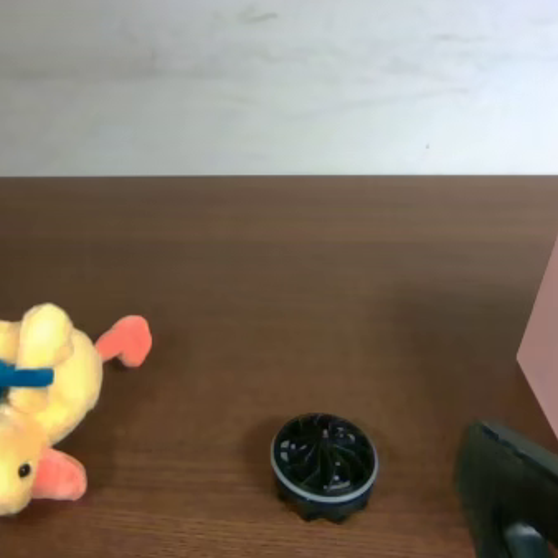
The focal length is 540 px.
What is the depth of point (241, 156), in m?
0.617
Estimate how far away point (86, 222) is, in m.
0.550
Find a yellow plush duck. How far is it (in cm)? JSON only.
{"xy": [37, 385], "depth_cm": 26.7}
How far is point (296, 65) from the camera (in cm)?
55.7
